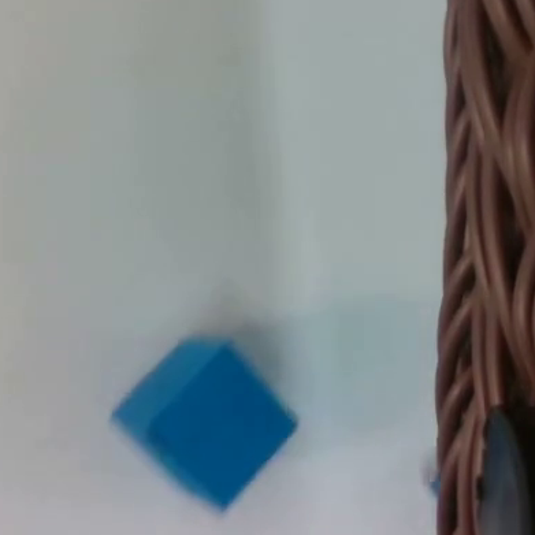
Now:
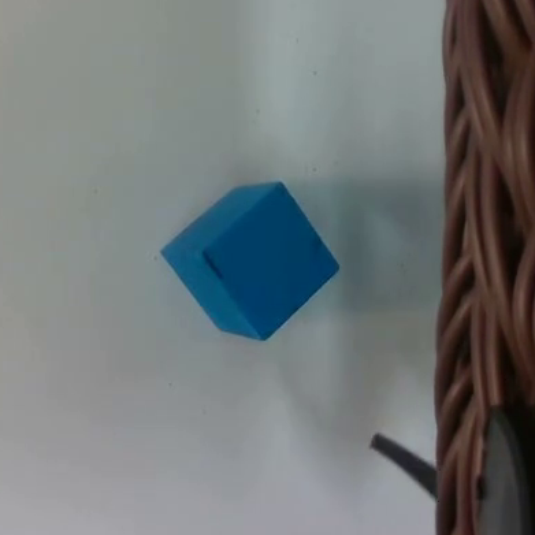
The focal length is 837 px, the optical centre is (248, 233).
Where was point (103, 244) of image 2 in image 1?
[47, 416]
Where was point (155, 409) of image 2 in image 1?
out of view
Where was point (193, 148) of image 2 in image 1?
[139, 302]
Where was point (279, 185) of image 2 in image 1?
[226, 346]
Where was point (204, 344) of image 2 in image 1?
[163, 508]
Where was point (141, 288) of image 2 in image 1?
[91, 457]
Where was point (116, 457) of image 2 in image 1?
out of view
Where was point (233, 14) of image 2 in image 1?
[173, 159]
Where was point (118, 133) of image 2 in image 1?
[57, 297]
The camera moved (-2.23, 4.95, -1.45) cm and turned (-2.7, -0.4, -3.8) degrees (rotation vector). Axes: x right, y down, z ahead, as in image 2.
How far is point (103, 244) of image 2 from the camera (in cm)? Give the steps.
In image 1: (47, 416)
Lens distortion: small
Corrected for the turn = (47, 416) rotated by (2.7, 0.4, 3.8) degrees = (45, 361)
Parallax in y = 361 - 244 = 117 px
Pixels from centre = 361 - 233 = 128 px
Depth = (focal length * move down - pixels from centre * move ahead) / parallax = (837 * 4.95 - 128 * (-1.45)) / 117 = (4143.15 - (-185.6)) / 117 = 4328.75 / 117 = 37.0 cm
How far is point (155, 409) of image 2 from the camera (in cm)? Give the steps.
In image 1: out of view, so can't triangulate
Depth by eye ~ 38.4 cm
